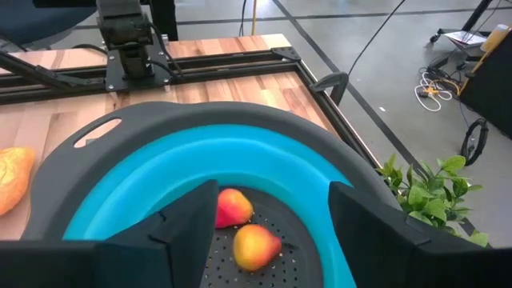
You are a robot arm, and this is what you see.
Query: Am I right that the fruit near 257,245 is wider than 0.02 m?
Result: Yes.
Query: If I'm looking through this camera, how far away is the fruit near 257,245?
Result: 0.178 m.
